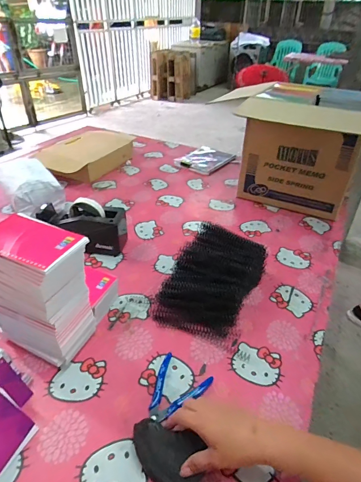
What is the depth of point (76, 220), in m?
0.72
